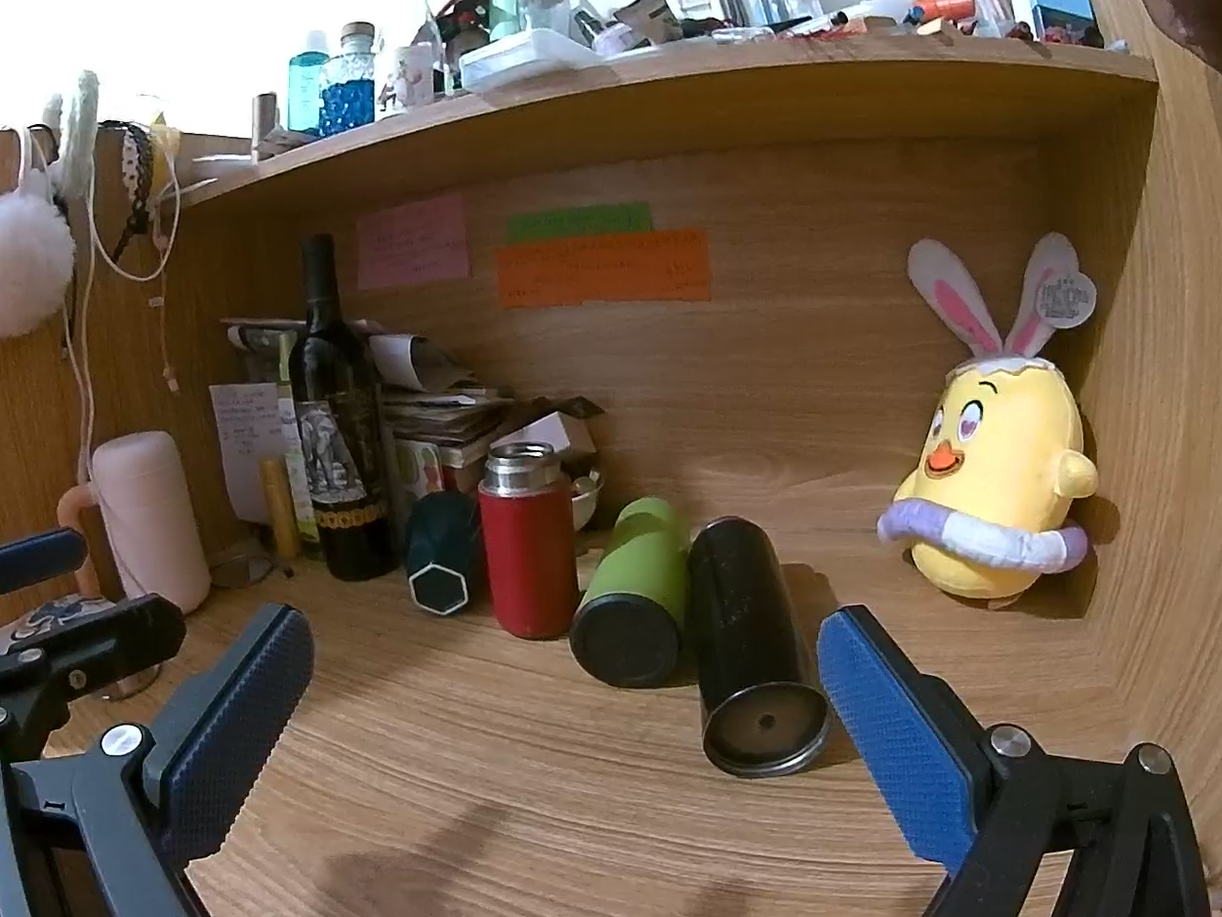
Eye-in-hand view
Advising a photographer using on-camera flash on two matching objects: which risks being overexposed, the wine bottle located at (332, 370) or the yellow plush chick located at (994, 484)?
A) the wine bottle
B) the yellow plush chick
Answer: B
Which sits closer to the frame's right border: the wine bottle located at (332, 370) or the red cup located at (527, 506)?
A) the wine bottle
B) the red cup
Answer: B
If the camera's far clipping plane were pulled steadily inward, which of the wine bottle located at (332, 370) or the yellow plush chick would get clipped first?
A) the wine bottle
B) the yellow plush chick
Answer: A
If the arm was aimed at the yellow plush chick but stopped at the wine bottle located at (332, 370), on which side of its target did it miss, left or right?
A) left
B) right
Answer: A
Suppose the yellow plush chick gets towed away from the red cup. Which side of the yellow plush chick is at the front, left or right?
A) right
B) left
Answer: A
